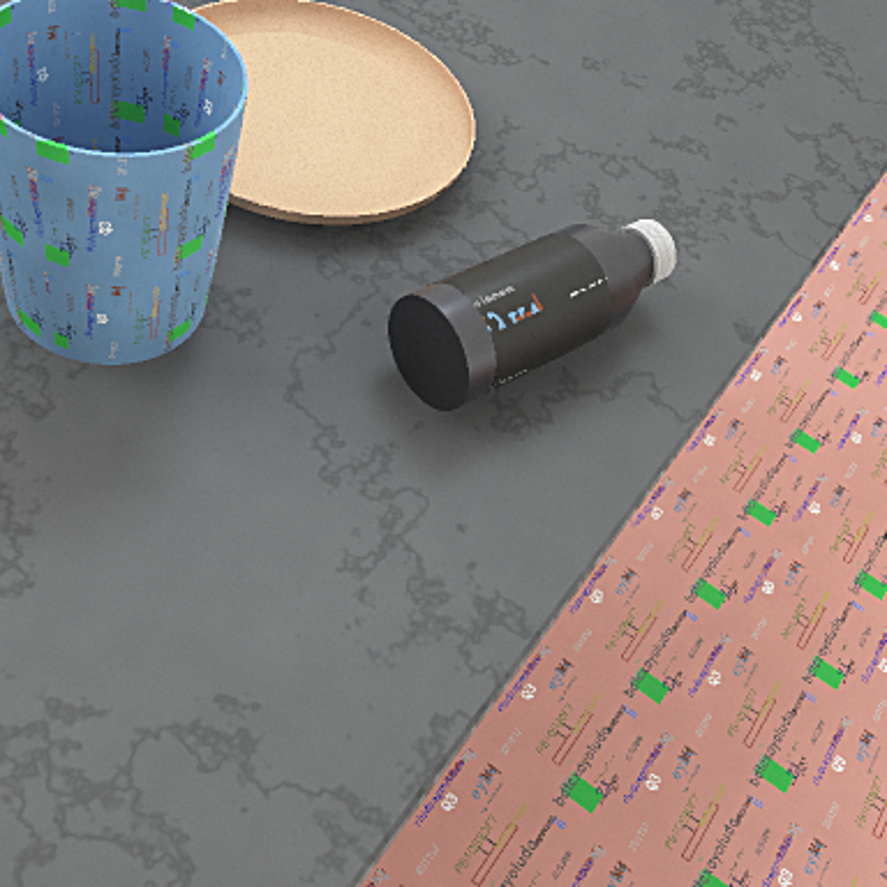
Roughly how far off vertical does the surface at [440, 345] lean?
0°
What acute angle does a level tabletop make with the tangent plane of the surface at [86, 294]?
86°
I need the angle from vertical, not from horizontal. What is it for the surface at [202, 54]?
2°
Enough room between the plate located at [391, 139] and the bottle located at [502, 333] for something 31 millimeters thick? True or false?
true
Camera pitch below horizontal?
50°
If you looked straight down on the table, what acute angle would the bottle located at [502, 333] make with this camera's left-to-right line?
40°
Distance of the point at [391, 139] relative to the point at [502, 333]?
176 millimeters
